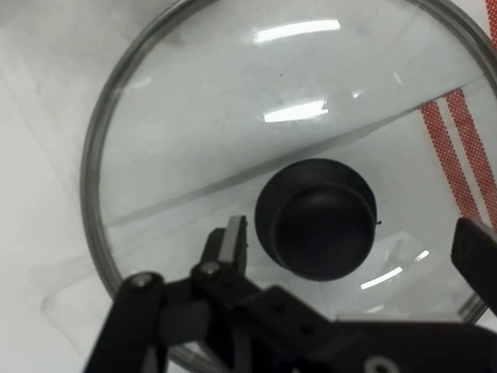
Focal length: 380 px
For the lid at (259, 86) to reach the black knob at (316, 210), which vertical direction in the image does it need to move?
down
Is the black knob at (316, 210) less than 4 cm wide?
nope
